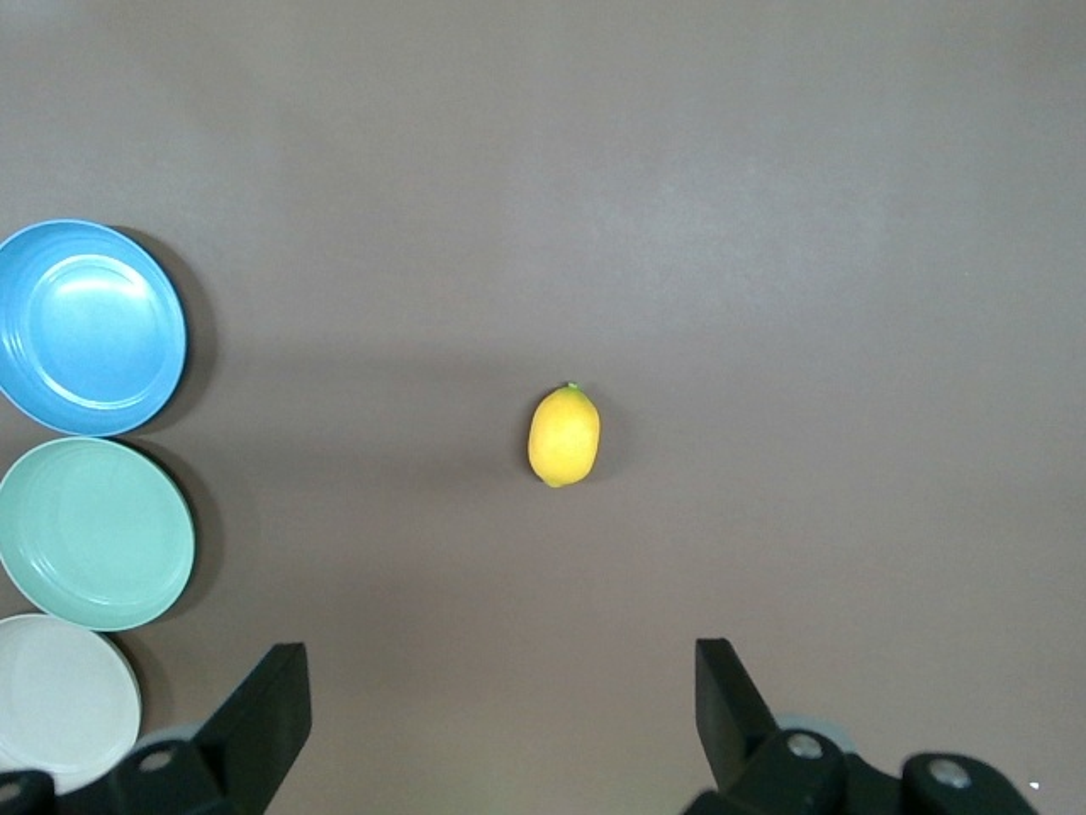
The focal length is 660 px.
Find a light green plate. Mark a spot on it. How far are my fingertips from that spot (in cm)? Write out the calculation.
Where the fingertips would meet: pixel (504, 649), depth ≈ 16.4 cm
Light green plate: pixel (95, 525), depth ≈ 65.0 cm
Ahead = object depth - fingertip depth = 65.0 - 16.4 = 48.6 cm
Right of the fingertips ≈ -44.1 cm
Down from the fingertips ≈ 5.6 cm
Straight-line distance = √(ahead² + right² + down²) = √(48.6² + (-44.1)² + 5.6²) = 65.9 cm
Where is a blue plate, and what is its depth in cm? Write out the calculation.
Pixel: (92, 318)
Edges: (93, 223), (93, 435)
Size in pixels = 435 - 223 = 212 px
Physical size ≈ 19.7 cm
Depth = focal length · physical size / size in pixels = 660 · 19.7 / 212 = 61.3 cm
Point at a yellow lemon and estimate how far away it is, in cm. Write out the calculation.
Pixel: (564, 440)
Edges: (556, 487), (573, 383)
Size in pixels = √((573 - 556)² + (487 - 383)²) = 105 px
Physical size ≈ 9.1 cm
Depth = focal length · physical size / size in pixels = 660 · 9.1 / 105 = 57.2 cm
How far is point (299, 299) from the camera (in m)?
0.60
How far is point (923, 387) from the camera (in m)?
0.58
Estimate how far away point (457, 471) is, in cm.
62.4
